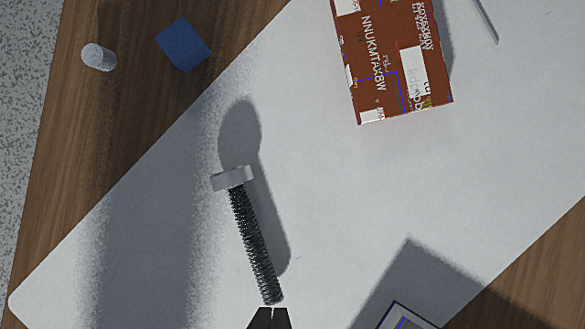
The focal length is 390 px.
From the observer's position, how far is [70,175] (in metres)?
0.303

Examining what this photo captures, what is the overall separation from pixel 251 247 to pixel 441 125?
16.4 centimetres

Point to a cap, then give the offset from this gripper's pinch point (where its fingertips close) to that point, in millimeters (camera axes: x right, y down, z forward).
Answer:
(99, 57), offset (-129, -138, 122)

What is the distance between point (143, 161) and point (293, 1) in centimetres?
16.5

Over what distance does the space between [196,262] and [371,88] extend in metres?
0.185

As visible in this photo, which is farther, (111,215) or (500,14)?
(111,215)

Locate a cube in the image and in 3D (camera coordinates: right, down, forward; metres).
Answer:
(183, 45), at (-0.075, -0.082, 0.269)

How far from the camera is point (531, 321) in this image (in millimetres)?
292

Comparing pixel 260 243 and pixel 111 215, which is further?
pixel 111 215

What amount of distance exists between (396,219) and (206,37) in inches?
7.74

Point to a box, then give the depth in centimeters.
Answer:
(391, 57), 26.6 centimeters

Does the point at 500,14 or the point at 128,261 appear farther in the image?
the point at 128,261

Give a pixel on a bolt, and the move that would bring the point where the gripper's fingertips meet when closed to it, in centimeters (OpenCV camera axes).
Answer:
[249, 230], offset (-2.2, -1.5, 12.2)

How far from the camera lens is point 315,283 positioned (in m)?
0.298

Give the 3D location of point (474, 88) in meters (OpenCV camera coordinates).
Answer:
(0.133, -0.055, 0.284)

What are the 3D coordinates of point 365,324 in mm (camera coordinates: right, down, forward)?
(55, 122, 298)

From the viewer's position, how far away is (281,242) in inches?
11.71

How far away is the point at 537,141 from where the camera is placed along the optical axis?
28.4 centimetres

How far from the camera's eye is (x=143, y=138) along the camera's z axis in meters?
0.299

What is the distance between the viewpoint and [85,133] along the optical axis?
30.1 centimetres

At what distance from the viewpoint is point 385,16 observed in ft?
0.868
